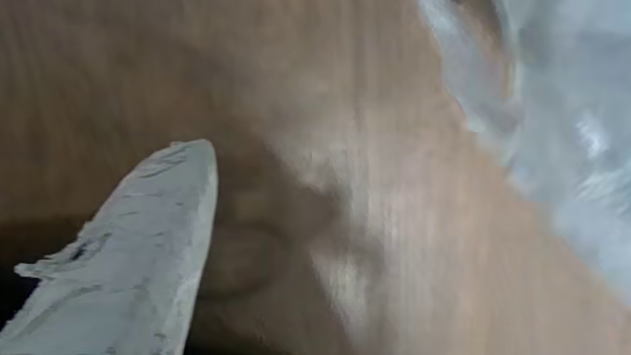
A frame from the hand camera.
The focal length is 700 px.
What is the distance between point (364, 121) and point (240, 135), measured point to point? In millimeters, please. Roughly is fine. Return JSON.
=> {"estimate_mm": 85}
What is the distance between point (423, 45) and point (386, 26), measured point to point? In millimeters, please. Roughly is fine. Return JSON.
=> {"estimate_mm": 28}
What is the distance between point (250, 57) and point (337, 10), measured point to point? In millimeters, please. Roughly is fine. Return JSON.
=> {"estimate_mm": 63}
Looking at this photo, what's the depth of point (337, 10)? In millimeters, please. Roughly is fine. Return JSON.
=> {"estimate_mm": 447}
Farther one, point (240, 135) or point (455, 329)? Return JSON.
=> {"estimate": "point (455, 329)"}
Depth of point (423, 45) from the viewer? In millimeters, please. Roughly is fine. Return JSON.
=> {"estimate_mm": 462}
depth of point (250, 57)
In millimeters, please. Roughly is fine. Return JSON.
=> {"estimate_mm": 461}
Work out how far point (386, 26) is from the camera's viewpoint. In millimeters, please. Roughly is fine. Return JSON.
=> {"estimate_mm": 455}
